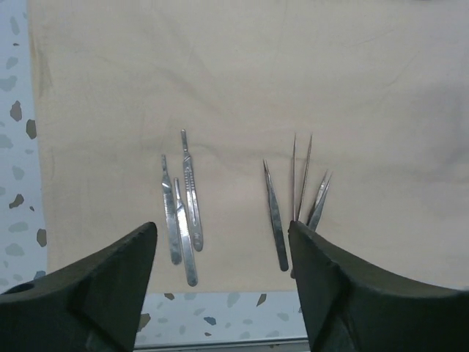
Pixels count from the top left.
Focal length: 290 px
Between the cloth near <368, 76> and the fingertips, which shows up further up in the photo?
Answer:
The cloth near <368, 76>.
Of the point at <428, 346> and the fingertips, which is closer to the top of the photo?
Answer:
The fingertips.
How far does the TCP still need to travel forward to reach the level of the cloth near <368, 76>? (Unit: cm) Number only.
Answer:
21.0
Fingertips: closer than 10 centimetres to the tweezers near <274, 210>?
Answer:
No.
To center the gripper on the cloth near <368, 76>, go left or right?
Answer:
right
